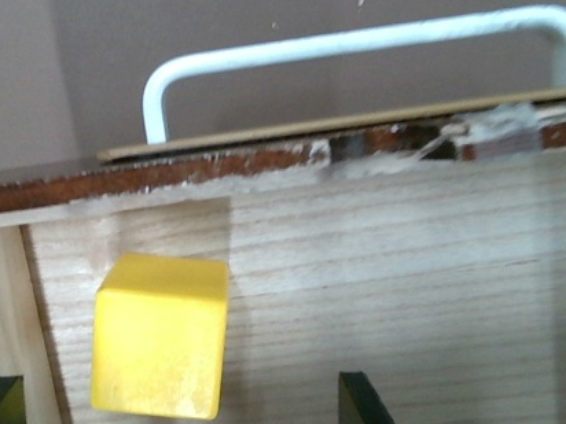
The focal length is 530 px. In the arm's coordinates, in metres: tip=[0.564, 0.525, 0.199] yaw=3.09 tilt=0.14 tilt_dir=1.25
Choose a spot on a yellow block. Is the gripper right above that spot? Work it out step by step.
Yellow block: at (161, 305)
Spot straight below the gripper: (189, 339)
Gap right in the picture ≈ -0.010 m
Gap up in the picture ≈ 0.013 m
Picture right, in the arm's axes = (cos(yaw), sin(yaw)) = (cos(3.09), sin(3.09)) = (-0.999, 0.052)
Picture up, in the arm's axes = (-sin(yaw), cos(yaw)) = (-0.052, -0.999)
Move = gap right * picture right + gap up * picture up = -0.010 * (-0.999, 0.052) + 0.013 * (-0.052, -0.999) = (0.009, -0.014) m
New position = tip + move = (0.564, 0.525) + (0.009, -0.014) = (0.573, 0.511) m
Distance to move = sqrt(0.009^2 + (-0.014)^2) = 0.017 m
Lined up (within 0.02 m)? 0.017 < 0.02, so yes
